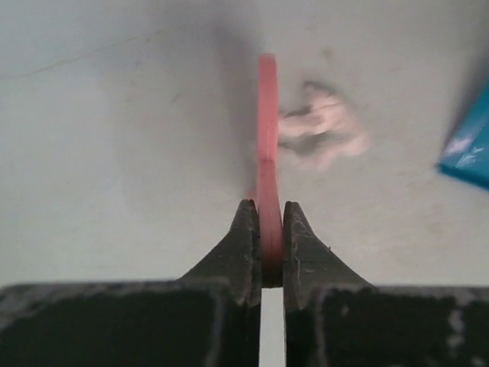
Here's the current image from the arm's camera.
Can you estimate how wide the white scrap seen at (322, 124) actually is in m? Use a full sentence.
In reality, the white scrap seen at (322, 124) is 0.059 metres wide.
i need the depth for the white scrap seen at (322, 124)
(Unit: m) Use a full sentence.
The white scrap seen at (322, 124) sits 0.314 metres from the camera.
